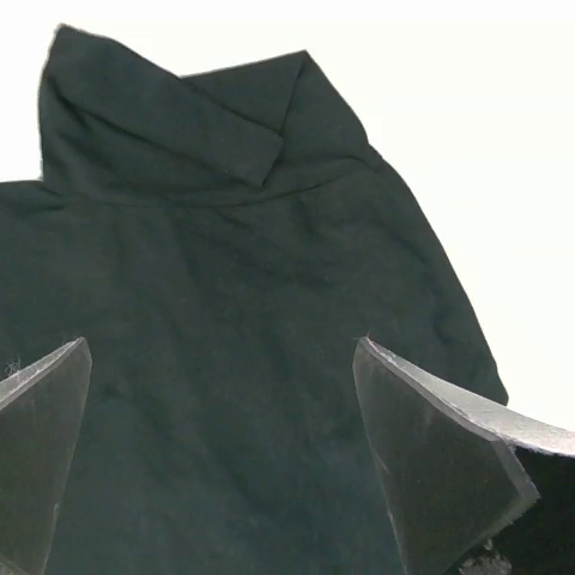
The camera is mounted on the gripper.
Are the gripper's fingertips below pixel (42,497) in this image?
No.
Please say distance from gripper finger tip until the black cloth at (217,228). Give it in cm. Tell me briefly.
19 cm from the fingertips.
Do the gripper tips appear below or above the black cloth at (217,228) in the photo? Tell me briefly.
The gripper tips appear below the black cloth at (217,228) in the photo.
